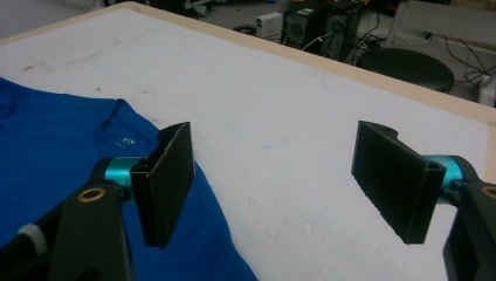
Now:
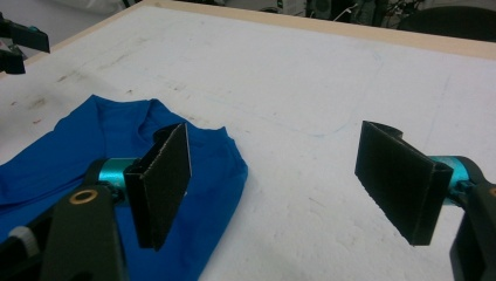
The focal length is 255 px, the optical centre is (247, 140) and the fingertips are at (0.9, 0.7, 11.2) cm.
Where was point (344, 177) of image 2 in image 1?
[280, 182]
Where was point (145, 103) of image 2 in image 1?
[112, 102]
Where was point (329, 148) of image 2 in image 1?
[272, 157]
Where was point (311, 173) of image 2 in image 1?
[253, 178]
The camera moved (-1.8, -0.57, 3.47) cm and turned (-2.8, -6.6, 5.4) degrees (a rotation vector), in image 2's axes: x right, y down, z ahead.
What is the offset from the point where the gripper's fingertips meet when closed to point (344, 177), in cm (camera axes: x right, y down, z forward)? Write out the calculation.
In image 1: (280, 182)
Lens distortion: small
With the camera's turn undone = (280, 182) rotated by (2.8, 6.6, -5.4) degrees = (313, 165)
Parallax in x = 313 - 344 = -31 px
Pixels from centre = 313 - 247 = 66 px
Depth = (focal length · move right - pixels from centre · move ahead) / parallax = (255 · (-1.8) - 66 · 3.47) / (-31) = (-459 - 229.02) / (-31) = -688.02 / (-31) = 22.2 cm
Right of the camera = (x - centre x) · depth / focal length = (344 - 247) · 22.2 / 255 = 8.4 cm
Down from the camera = (y - centre y) · depth / focal length = (177 - 140) · 22.2 / 255 = 3.2 cm
Offset = (right, down, depth) - fingertips = (8.4, 3.2, 22.2) - (0.9, 0.7, 11.2) = (7.5, 2.5, 11.0) cm
Is that point where the fingertips would close? no
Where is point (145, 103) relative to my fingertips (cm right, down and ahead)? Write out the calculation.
In image 1: (112, 102)
Lens distortion: small
With the camera's turn undone = (112, 102) rotated by (2.8, 6.6, -5.4) degrees = (143, 103)
Parallax in x = 143 - 145 = -2 px, too small to triangulate
Depth by eye ≈ 32.7 cm
Right of the camera = (x - centre x) · depth / focal length = (145 - 247) · 32.7 / 255 = -13.1 cm
Down from the camera = (y - centre y) · depth / focal length = (103 - 140) · 32.7 / 255 = -4.7 cm
Offset = (right, down, depth) - fingertips = (-13.1, -4.7, 32.7) - (0.9, 0.7, 11.2) = (-14.0, -5.4, 21.5) cm
Is that point where the fingertips would close? no
